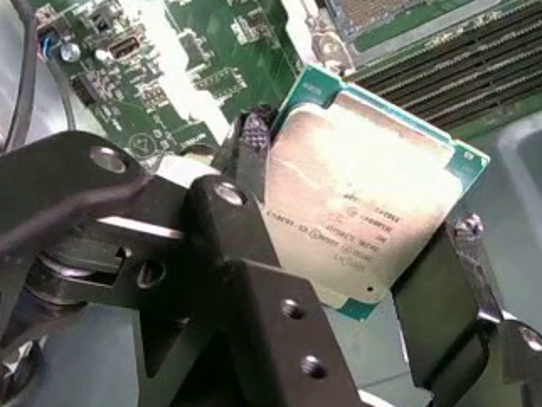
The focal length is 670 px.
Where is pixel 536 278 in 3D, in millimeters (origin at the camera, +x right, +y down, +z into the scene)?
(88, 25, 216)

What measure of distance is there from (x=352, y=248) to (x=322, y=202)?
14mm

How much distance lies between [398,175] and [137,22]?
17.0 cm

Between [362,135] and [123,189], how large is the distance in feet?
0.187

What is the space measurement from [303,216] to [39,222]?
7.1 centimetres

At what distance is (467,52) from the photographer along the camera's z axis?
27.6 cm

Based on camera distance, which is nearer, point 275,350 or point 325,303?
point 275,350

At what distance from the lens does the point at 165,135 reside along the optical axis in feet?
1.002

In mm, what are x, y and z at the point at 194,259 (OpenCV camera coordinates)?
(-12, 9, 106)

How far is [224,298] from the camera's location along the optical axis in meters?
0.091

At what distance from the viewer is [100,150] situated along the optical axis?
110mm

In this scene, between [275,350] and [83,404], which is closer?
[275,350]

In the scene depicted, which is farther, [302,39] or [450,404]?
[302,39]

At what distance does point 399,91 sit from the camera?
0.285 m

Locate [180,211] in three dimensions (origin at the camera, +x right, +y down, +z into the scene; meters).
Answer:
(-0.015, 0.001, 0.116)

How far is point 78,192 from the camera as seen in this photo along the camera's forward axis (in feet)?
0.322

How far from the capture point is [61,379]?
1.008ft

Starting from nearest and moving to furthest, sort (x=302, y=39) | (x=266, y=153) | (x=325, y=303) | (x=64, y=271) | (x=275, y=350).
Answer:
(x=275, y=350)
(x=64, y=271)
(x=266, y=153)
(x=325, y=303)
(x=302, y=39)

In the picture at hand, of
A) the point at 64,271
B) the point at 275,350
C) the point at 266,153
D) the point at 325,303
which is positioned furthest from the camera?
the point at 325,303

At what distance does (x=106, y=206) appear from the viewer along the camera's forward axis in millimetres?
102

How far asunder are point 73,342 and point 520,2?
0.255 m

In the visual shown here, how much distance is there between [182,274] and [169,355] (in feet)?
0.044

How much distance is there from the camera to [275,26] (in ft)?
0.906
